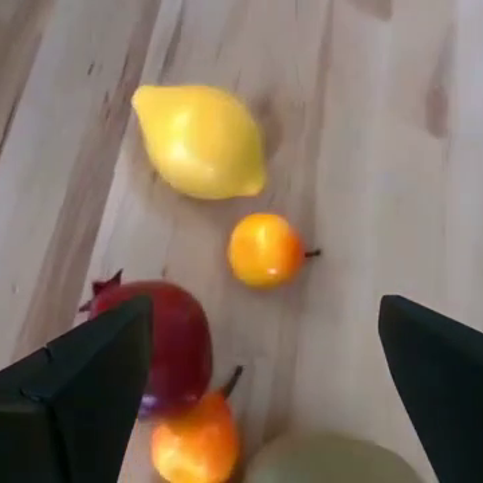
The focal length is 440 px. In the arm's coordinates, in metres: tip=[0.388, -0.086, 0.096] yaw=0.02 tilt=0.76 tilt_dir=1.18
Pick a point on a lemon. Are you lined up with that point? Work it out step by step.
Lemon: at (197, 141)
Where the gripper would land if lowered straight down: (211, 340)
Offset right in the image: about -0.008 m
Offset up in the image: about 0.074 m
Image right, in the arm's axes = (cos(yaw), sin(yaw)) = (cos(0.02), sin(0.02)) = (1.000, 0.020)
Image up, in the arm's axes = (-sin(yaw), cos(yaw)) = (-0.020, 1.000)
Move = offset right * image right + offset up * image up = -0.008 * (1.000, 0.020) + 0.074 * (-0.020, 1.000) = (-0.009, 0.074) m
Goal = tip + move = (0.388, -0.086) + (-0.009, 0.074) = (0.379, -0.012) m
Length of the move = sqrt((-0.009)^2 + 0.074^2) = 0.075 m
Lined up (within 0.02 m)? 0.075 >= 0.02, so no
